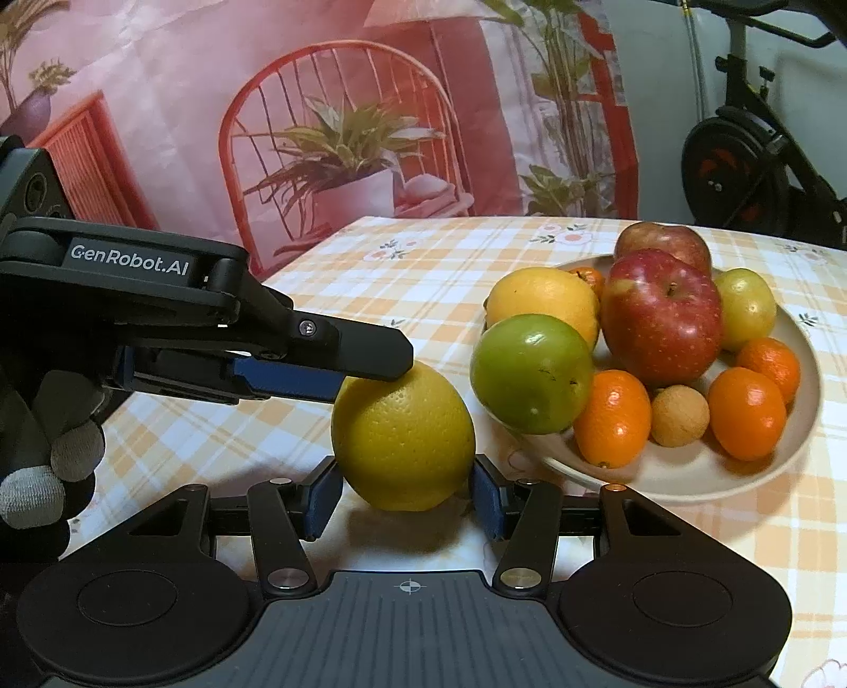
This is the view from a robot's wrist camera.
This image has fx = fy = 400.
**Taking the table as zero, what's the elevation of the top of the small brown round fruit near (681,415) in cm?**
3.0 centimetres

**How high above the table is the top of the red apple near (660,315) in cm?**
6.8 centimetres

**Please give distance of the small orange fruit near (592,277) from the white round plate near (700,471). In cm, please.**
13.5 centimetres

